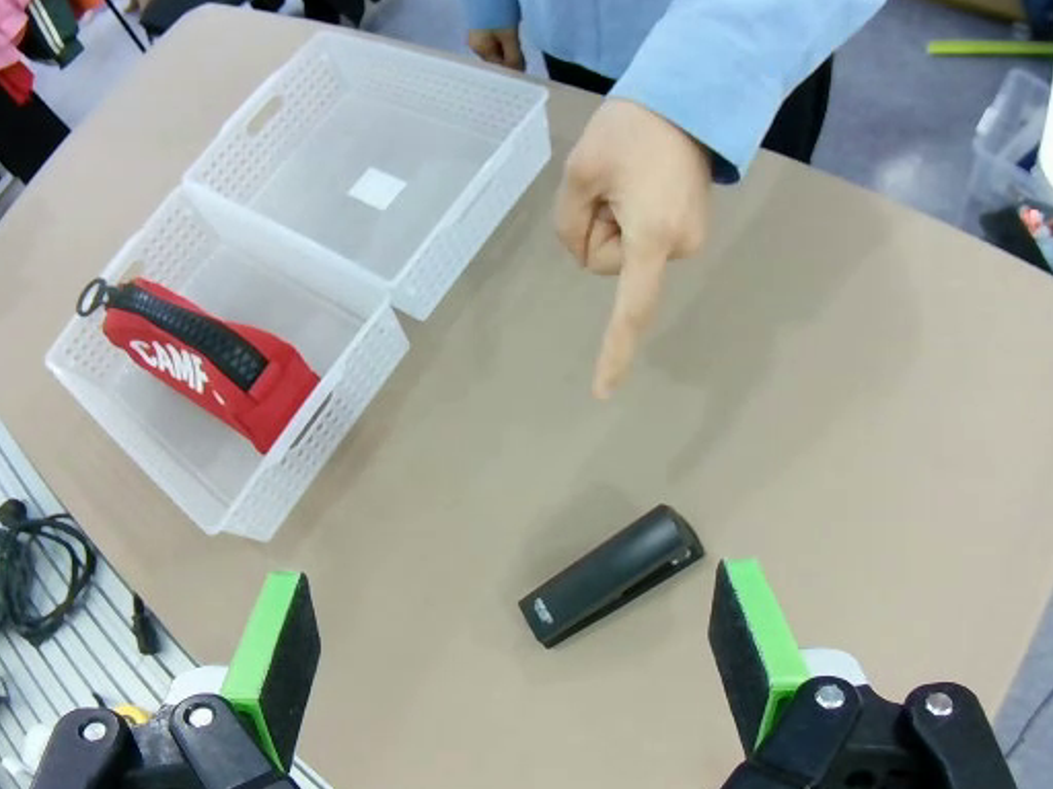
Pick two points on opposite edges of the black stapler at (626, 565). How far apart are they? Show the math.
Real size ≈ 11.6 cm
Edge pixels: (528, 628), (690, 525)
Apparent size = √((690 − 528)² + (628 − 525)²) = 192 px
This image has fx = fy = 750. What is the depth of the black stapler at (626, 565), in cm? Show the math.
Distance from the camera = focal length × real size / apparent size = 750 × 11.6 / 192 = 45.3 cm
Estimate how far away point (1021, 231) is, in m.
0.970
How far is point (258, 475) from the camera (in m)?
0.488
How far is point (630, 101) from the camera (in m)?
0.394
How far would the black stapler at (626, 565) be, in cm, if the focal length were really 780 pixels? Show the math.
Distance from the camera = focal length × real size / apparent size = 780 × 11.6 / 192 = 47.1 cm
